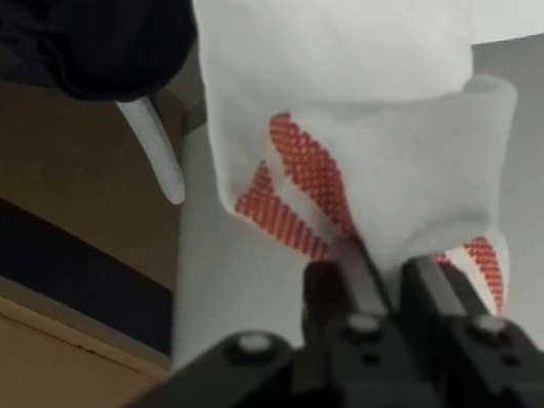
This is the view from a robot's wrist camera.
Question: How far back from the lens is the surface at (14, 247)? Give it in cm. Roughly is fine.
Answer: About 135 cm.

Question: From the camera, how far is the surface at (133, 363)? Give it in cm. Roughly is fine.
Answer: About 144 cm.

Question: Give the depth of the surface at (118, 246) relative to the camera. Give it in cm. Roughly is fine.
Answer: About 154 cm.

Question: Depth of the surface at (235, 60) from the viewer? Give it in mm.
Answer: About 225 mm.

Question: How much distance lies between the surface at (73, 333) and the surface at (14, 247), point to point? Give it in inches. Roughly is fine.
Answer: About 7 in.

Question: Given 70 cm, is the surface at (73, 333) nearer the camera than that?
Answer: No.

